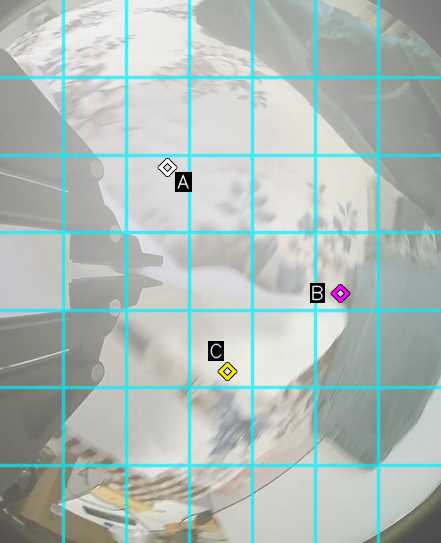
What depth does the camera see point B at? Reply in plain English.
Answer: Somewhere near 9.6 inches.
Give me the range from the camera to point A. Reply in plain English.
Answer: I'd estimate 7.7 inches.
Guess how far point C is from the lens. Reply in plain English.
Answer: It's roughly 8.1 inches from the lens.
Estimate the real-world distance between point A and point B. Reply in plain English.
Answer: Straight line: 10.5 inches.
